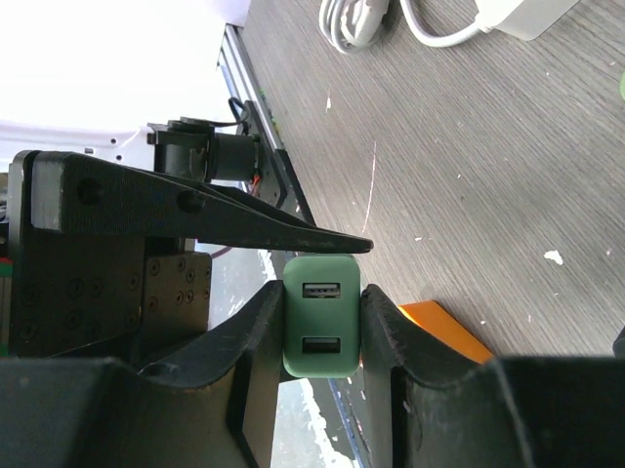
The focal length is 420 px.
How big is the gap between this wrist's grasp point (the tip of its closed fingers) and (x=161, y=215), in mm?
59

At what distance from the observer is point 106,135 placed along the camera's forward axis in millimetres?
468

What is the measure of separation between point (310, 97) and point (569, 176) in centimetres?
31.5

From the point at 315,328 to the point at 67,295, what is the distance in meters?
0.077

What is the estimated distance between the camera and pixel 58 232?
0.126 meters

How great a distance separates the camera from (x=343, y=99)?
403 millimetres

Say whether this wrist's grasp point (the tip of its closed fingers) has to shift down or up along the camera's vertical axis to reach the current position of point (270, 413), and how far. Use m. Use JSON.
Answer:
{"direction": "down", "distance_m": 0.022}

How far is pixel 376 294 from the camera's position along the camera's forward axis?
0.413 ft

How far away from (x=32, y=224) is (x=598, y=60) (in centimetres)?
24.0

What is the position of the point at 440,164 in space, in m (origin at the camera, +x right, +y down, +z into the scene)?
(0.089, -0.048, 0.288)

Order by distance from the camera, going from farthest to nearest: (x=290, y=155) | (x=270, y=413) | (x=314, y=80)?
(x=290, y=155)
(x=314, y=80)
(x=270, y=413)

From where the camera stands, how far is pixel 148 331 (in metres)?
0.167

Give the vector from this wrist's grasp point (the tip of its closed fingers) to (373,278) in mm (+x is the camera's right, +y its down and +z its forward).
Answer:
(49, 18, 211)

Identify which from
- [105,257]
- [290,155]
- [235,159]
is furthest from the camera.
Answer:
[235,159]

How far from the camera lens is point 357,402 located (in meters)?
0.380

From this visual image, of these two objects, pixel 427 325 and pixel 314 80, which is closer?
pixel 427 325

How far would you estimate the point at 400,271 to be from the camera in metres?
0.327

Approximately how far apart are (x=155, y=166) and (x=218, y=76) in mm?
362

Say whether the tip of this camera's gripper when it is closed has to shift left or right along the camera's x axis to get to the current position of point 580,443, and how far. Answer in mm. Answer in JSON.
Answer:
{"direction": "right", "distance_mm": 16}

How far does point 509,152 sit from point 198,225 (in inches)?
7.26

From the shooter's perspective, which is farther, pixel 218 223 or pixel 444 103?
pixel 444 103

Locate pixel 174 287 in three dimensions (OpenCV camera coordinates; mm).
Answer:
(-58, 22, 180)

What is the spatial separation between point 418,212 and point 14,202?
24.8cm

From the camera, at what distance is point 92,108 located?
787 millimetres

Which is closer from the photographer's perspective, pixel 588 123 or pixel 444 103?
pixel 588 123

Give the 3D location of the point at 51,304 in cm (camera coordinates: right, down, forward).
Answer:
(-7.7, 2.1, 12.6)

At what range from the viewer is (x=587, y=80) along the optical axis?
0.654 ft
